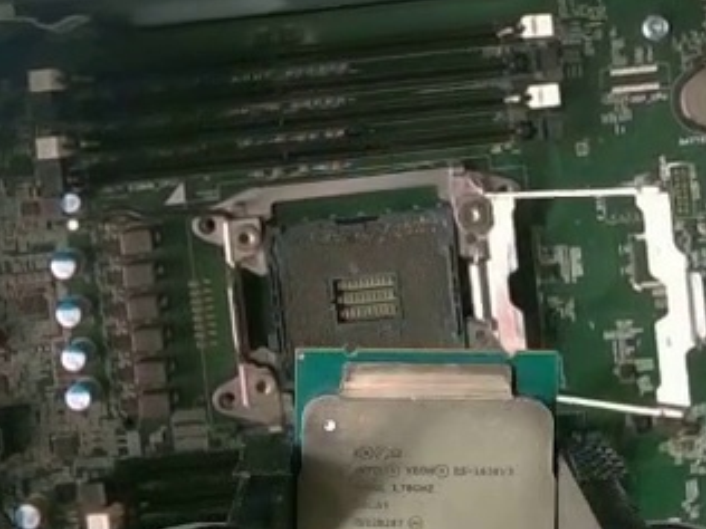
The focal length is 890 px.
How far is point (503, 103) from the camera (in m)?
0.276
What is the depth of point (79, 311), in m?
0.275
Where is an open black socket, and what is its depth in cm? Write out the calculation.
Position in the image: (363, 291)
Endpoints: (267, 291), (463, 273)
Size in the image = sqrt((463 - 267)^2 + (291 - 273)^2) = 197 px
True size: about 6.2 cm
Depth = focal length * true size / size in the image = 890 * 6.2 / 197 = 28.0 cm
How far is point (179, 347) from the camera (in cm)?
28.3
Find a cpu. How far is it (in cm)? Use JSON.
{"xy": [427, 505], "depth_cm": 14.6}
